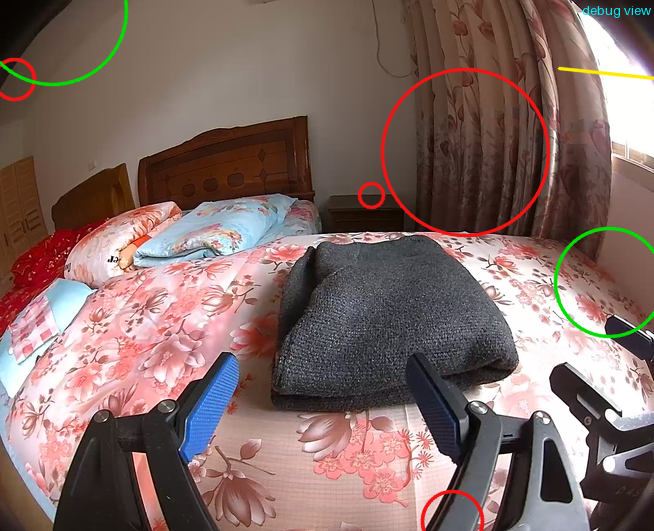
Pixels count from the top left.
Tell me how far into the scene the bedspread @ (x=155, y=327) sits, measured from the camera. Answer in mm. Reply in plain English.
From the look of it, the bedspread @ (x=155, y=327) is 292 millimetres from the camera.
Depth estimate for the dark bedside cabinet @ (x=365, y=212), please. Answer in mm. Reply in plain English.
The dark bedside cabinet @ (x=365, y=212) lies at roughly 1466 millimetres from the camera.
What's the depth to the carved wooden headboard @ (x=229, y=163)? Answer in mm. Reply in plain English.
The carved wooden headboard @ (x=229, y=163) sits 1561 millimetres from the camera.
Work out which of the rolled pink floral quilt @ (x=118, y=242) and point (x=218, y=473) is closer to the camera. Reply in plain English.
Depth-wise, of the rolled pink floral quilt @ (x=118, y=242) and point (x=218, y=473), the nearer is point (x=218, y=473).
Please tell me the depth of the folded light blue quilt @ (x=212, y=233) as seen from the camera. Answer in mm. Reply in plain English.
Seen from the camera, the folded light blue quilt @ (x=212, y=233) lies at a depth of 822 millimetres.
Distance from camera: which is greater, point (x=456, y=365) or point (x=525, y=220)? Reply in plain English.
Checking point (x=456, y=365) against point (x=525, y=220), the farther from the camera turns out to be point (x=525, y=220).
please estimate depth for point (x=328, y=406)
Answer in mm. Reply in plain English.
The image puts point (x=328, y=406) at a depth of 181 millimetres.
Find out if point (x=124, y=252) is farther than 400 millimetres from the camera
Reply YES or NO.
YES
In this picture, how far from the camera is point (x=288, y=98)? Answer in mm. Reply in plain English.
The depth of point (x=288, y=98) is 1387 millimetres.
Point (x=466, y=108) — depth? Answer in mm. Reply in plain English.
From the viewpoint of this photo, point (x=466, y=108) is 710 millimetres away.
